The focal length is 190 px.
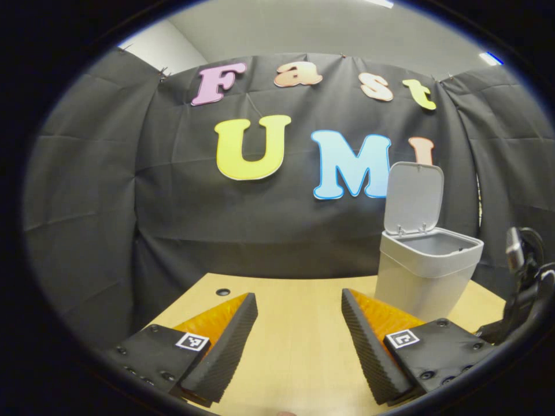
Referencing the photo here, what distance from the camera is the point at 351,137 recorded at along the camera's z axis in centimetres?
72.2

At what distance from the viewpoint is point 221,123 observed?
0.75 meters

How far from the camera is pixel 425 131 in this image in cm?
66.0

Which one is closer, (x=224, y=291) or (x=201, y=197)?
(x=224, y=291)

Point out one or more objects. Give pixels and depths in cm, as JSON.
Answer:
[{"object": "desktop", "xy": [292, 341], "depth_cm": 37.2}, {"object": "bin", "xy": [425, 271], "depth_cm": 24.1}]

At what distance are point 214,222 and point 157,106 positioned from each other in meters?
0.90

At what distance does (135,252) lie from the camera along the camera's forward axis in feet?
2.67

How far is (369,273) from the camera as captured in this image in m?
0.74

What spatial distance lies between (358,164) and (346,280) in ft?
1.86

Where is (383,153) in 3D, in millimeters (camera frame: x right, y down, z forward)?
(466, -279, 694)

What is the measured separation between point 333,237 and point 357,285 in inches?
10.12

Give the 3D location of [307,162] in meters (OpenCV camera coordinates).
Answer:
(0.124, -0.218, 0.741)

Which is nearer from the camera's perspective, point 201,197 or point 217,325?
point 217,325

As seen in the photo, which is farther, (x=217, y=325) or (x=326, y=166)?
(x=326, y=166)

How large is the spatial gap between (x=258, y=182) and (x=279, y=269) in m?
0.44

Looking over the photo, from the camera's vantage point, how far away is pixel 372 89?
67.6 centimetres

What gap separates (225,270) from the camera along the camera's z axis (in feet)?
2.67

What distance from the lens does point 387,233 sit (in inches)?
17.31
